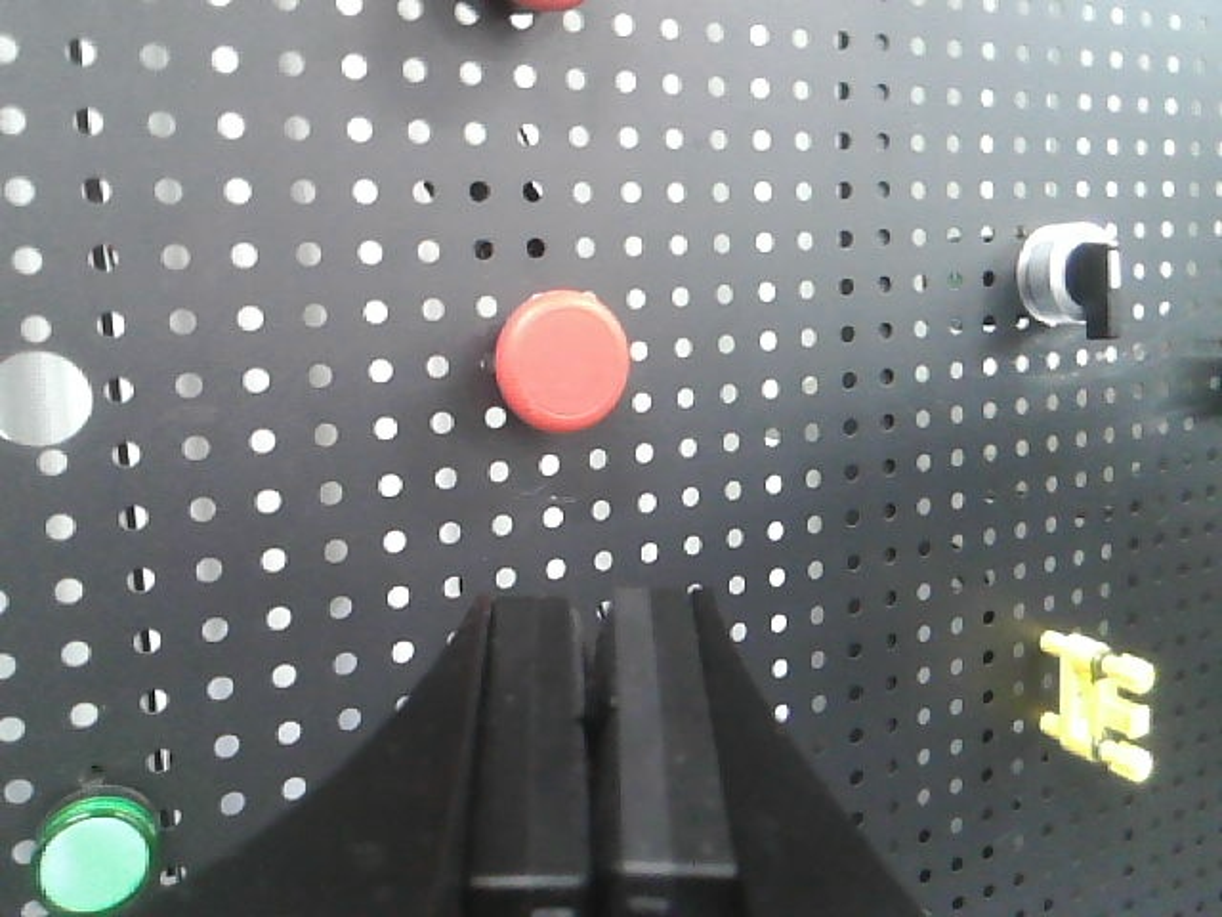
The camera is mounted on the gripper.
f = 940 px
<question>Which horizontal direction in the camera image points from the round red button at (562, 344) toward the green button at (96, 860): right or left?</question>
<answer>left</answer>
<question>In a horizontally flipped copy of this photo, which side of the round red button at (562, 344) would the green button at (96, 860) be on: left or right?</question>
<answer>right</answer>
